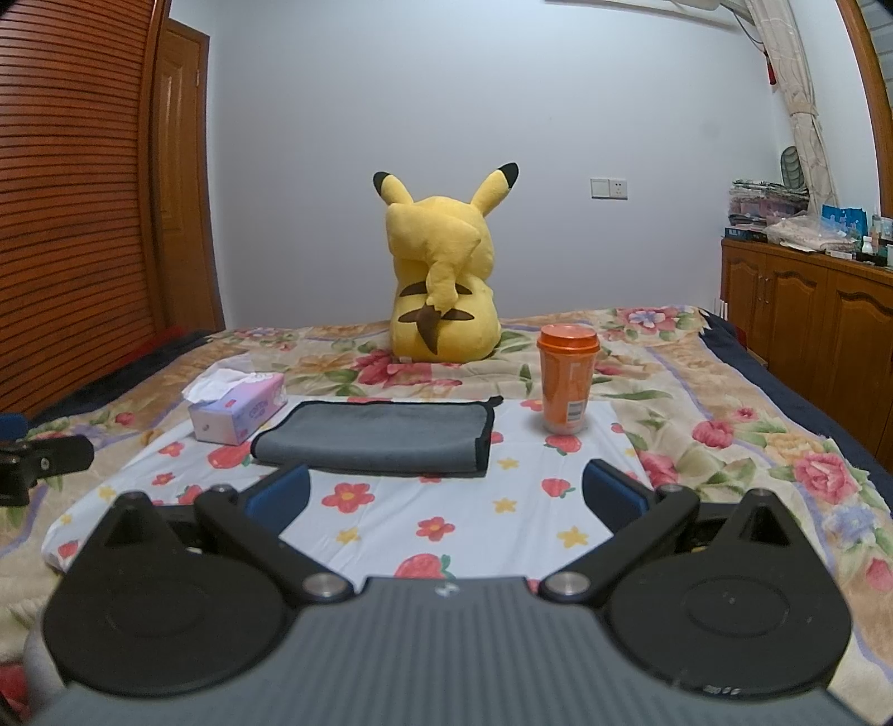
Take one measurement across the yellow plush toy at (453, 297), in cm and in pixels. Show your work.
Physical span ≈ 35.6 cm
Edge pixels: (447, 197), (458, 362)
Apparent span = √((458 - 447)² + (362 - 197)²) = 165 px
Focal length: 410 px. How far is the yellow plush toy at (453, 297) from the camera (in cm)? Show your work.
Distance = focal length · physical span / apparent span = 410 · 35.6 / 165 = 88.5 cm
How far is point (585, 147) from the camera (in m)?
1.58
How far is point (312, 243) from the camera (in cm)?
184.7
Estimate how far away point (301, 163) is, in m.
1.71
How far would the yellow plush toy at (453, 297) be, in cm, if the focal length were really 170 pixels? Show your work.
Distance = focal length · physical span / apparent span = 170 · 35.6 / 165 = 36.7 cm
